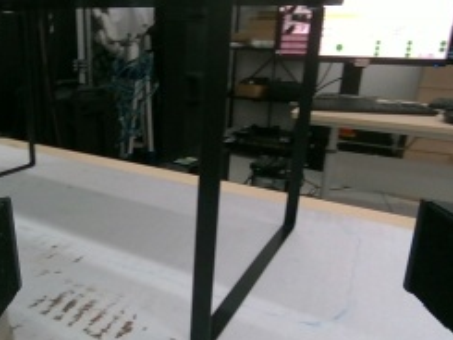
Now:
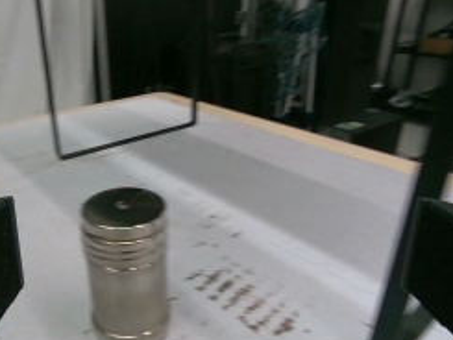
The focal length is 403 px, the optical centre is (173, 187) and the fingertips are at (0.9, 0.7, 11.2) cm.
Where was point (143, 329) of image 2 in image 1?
out of view
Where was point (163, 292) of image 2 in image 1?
[7, 321]
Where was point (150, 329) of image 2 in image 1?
out of view
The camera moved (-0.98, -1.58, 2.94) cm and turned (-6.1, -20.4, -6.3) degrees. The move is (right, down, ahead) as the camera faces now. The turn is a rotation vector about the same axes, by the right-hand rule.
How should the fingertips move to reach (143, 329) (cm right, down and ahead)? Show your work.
Same point in image 1: out of view, so can't triangulate
Depth by eye ≈ 19.8 cm
Right of the camera = (x - centre x) · depth / focal length = (143 - 173) · 19.8 / 403 = -1.5 cm
Down from the camera = (y - centre y) · depth / focal length = (329 - 187) · 19.8 / 403 = 7.0 cm
From the fingertips = (right, down, depth) - fingertips = (-1.5, 7.0, 19.8) - (0.9, 0.7, 11.2) = (-2.4, 6.3, 8.6) cm
If I closed now, would that point be between the fingertips? no
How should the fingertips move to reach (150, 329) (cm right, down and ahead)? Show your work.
Same point in image 1: out of view, so can't triangulate
Depth by eye ≈ 20.1 cm
Right of the camera = (x - centre x) · depth / focal length = (150 - 173) · 20.1 / 403 = -1.1 cm
Down from the camera = (y - centre y) · depth / focal length = (329 - 187) · 20.1 / 403 = 7.1 cm
From the fingertips = (right, down, depth) - fingertips = (-1.1, 7.1, 20.1) - (0.9, 0.7, 11.2) = (-2.0, 6.4, 8.9) cm
If I closed now, would that point be between the fingertips? no
